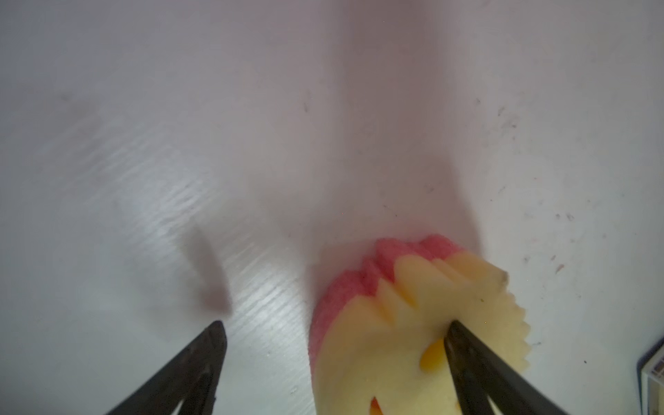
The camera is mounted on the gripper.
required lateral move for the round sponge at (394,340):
right
